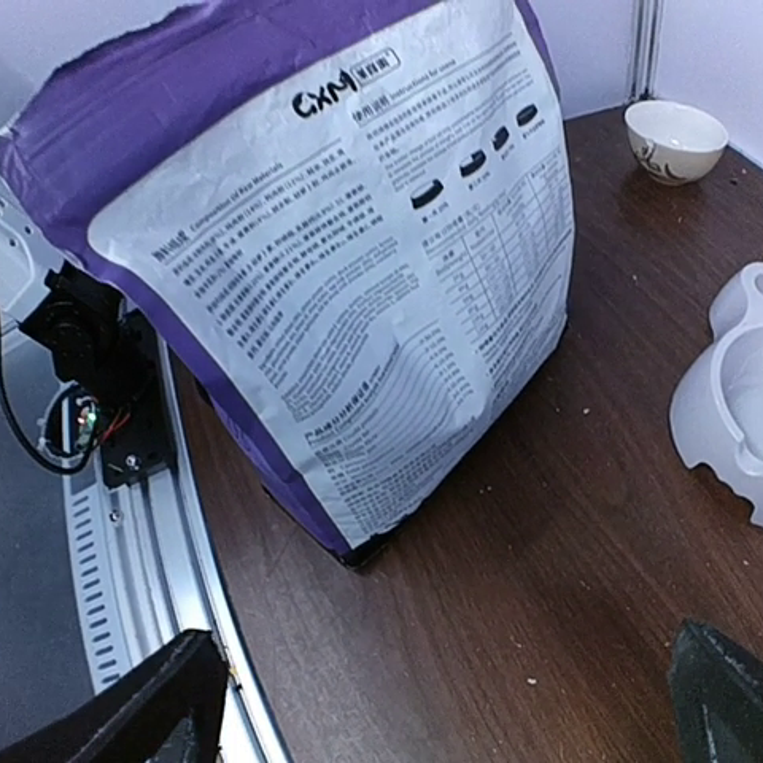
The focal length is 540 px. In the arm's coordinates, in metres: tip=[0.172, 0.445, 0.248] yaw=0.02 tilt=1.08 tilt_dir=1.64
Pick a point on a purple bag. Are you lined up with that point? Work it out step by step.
Purple bag: at (323, 189)
Spot straight below the gripper: (481, 713)
Error right in the image ≈ -0.048 m
Error up in the image ≈ 0.170 m
Image right, in the arm's axes = (cos(yaw), sin(yaw)) = (cos(0.02), sin(0.02)) = (1.000, 0.020)
Image up, in the arm's axes = (-sin(yaw), cos(yaw)) = (-0.020, 1.000)
Move = error right · image right + error up · image up = -0.048 · (1.000, 0.020) + 0.170 · (-0.020, 1.000) = (-0.051, 0.169) m
Goal = tip + move = (0.172, 0.445) + (-0.051, 0.169) = (0.121, 0.614) m
Length of the move = √((-0.051)² + 0.169²) = 0.177 m
Lined up (within 0.02 m)? 0.177 ≥ 0.02, so no
